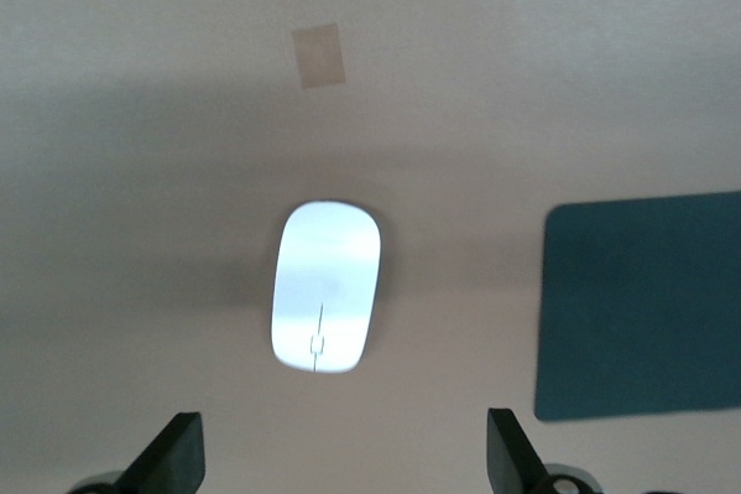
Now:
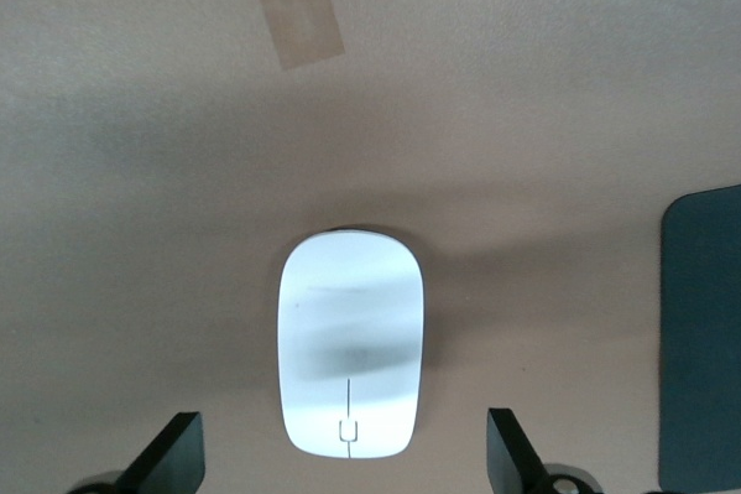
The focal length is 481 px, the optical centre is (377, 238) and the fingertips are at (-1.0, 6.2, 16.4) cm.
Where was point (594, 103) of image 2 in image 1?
[505, 136]
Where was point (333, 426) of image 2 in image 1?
[306, 339]
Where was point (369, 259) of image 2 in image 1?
[346, 223]
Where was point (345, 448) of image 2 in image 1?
[313, 360]
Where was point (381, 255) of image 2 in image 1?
[355, 221]
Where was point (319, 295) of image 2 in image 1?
[310, 244]
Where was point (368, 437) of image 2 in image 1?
[330, 352]
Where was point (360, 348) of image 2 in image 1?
[333, 283]
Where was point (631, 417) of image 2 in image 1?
[518, 358]
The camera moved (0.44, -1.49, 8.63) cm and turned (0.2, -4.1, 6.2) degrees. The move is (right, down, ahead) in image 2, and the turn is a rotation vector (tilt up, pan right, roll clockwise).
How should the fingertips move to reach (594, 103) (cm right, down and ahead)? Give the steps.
Match in image 1: (505, 136)
Lens distortion: small
Without the rotation = (505, 136) rotated by (-0.2, 4.1, -6.2) degrees = (530, 120)
Parallax in x = 530 - 594 = -64 px
Pixels from centre = 530 - 377 = 153 px
Depth = (focal length · move right - pixels from centre · move ahead) / parallax = (481 · 0.44 - 153 · 8.63) / (-64) = (211.64 - 1320.39) / (-64) = -1108.75 / (-64) = 17.3 cm
Right of the camera = (x - centre x) · depth / focal length = (594 - 377) · 17.3 / 481 = 7.8 cm
Down from the camera = (y - centre y) · depth / focal length = (103 - 238) · 17.3 / 481 = -4.9 cm
Offset = (right, down, depth) - fingertips = (7.8, -4.9, 17.3) - (-1.0, 6.2, 16.4) = (8.8, -11.1, 0.9) cm
Between the fingers? no
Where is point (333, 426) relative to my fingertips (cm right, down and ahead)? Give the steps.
Match in image 1: (306, 339)
Lens distortion: small
Without the rotation = (306, 339) rotated by (-0.2, 4.1, -6.2) degrees = (352, 345)
Parallax in y = 345 - 426 = -81 px
Pixels from centre = 345 - 238 = 107 px
Depth = (focal length · move down - pixels from centre · move ahead) / parallax = (481 · (-1.49) - 107 · 8.63) / (-81) = (-716.69 - 923.41) / (-81) = -1640.1 / (-81) = 20.2 cm
Right of the camera = (x - centre x) · depth / focal length = (333 - 377) · 20.2 / 481 = -1.8 cm
Down from the camera = (y - centre y) · depth / focal length = (426 - 238) · 20.2 / 481 = 7.9 cm
Offset = (right, down, depth) - fingertips = (-1.8, 7.9, 20.2) - (-1.0, 6.2, 16.4) = (-0.8, 1.7, 3.8) cm
Between the fingers? no
